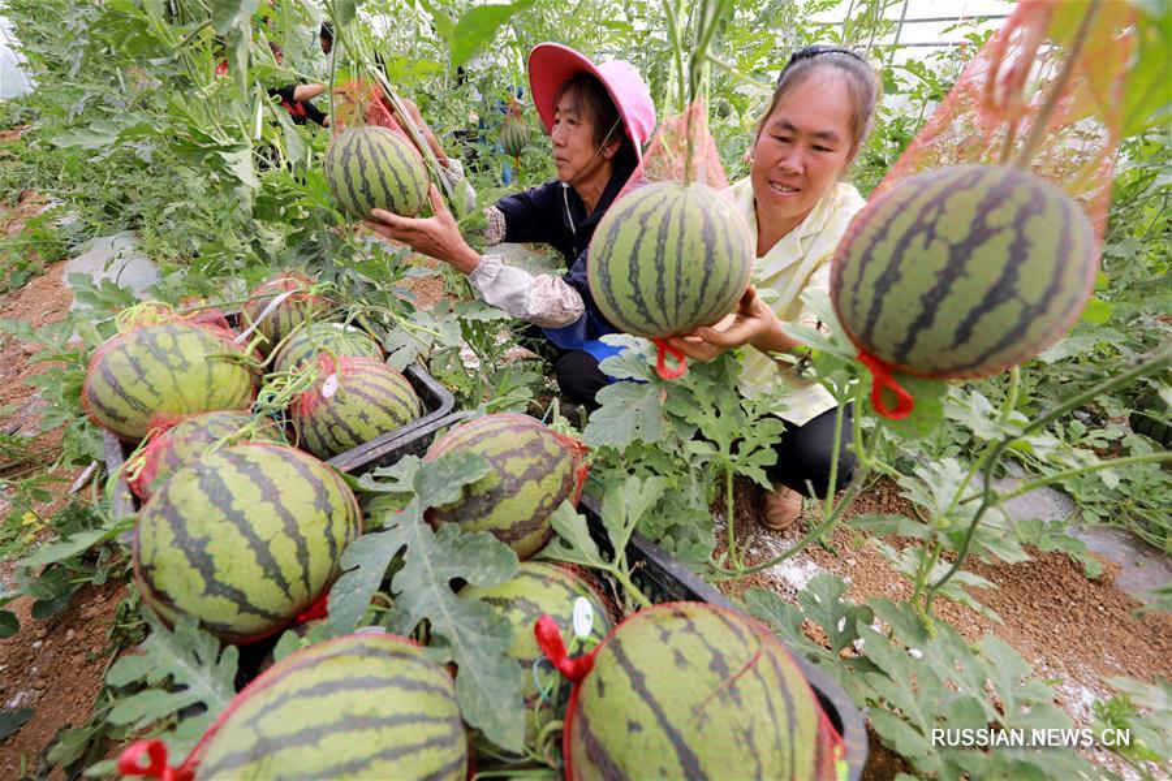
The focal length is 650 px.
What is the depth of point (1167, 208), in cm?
143.9
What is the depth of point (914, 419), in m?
0.559
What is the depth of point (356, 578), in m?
0.637
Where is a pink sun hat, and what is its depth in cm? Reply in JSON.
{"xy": [607, 73], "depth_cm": 125.6}
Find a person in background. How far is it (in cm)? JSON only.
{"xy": [796, 257], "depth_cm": 117.5}
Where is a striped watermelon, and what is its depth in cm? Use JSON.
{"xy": [964, 272], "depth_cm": 46.7}
